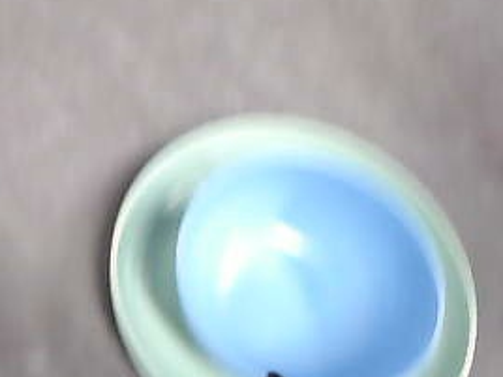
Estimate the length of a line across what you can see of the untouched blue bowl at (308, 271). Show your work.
Actual size: about 13.7 cm
Edges: (177, 256), (442, 296)
Apparent size = sqrt((442 - 177)^2 + (296 - 256)^2) = 268 px
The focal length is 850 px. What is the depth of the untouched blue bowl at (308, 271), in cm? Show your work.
Depth = focal length * actual size / apparent size = 850 * 13.7 / 268 = 43.5 cm
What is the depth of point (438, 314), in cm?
42.5
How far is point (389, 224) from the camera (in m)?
0.46
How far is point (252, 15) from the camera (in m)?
0.58
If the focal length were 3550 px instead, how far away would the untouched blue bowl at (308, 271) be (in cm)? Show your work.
Depth = focal length * actual size / apparent size = 3550 * 13.7 / 268 = 181.5 cm
